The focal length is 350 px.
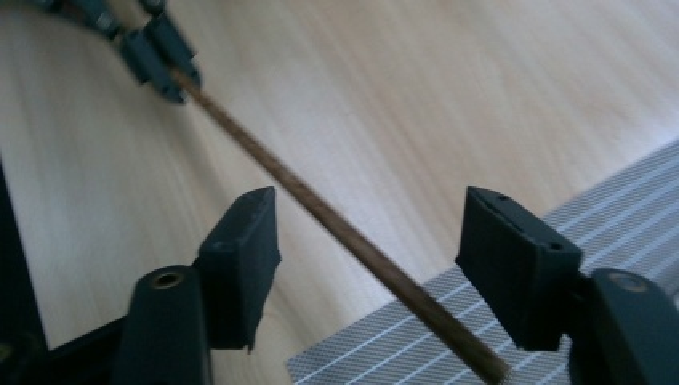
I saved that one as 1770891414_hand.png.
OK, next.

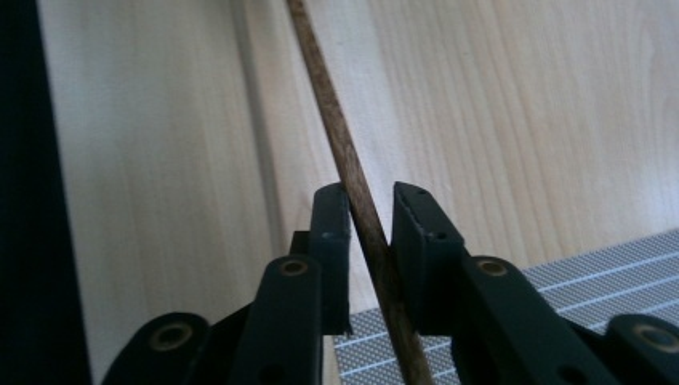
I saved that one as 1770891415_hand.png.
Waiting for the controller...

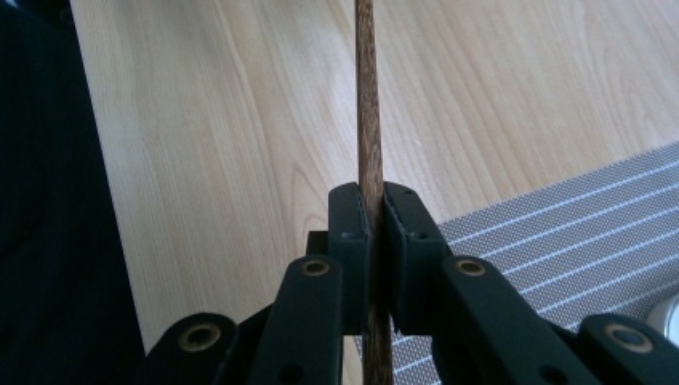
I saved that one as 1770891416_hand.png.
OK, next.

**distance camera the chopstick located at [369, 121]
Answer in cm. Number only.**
12.1

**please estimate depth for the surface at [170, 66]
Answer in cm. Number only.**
20.9

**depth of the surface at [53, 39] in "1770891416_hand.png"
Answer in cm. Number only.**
24.4

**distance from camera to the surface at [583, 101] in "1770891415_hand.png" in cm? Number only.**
20.1

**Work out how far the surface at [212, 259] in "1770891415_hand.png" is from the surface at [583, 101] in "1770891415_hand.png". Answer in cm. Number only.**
22.1

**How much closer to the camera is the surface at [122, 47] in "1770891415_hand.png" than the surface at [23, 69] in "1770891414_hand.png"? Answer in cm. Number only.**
6.4

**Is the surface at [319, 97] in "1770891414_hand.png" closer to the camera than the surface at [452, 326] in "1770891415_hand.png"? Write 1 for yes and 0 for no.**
0

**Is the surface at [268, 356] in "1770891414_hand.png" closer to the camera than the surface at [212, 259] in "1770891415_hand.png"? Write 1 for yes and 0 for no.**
0

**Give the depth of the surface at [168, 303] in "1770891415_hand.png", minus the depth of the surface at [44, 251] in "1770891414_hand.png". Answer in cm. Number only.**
-3.8

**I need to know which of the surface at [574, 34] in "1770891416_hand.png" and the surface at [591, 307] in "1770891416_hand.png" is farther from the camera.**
surface at [574, 34] in "1770891416_hand.png"

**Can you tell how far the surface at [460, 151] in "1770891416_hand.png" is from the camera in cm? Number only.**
21.1

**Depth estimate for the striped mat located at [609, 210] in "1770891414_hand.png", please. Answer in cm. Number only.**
23.6

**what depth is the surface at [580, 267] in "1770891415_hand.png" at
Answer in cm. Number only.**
18.7

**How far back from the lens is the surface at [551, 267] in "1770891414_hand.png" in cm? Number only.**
6.9

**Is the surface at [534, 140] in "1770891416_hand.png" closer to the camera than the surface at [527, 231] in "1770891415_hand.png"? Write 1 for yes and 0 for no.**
0

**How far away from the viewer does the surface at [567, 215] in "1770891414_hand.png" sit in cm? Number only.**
23.1

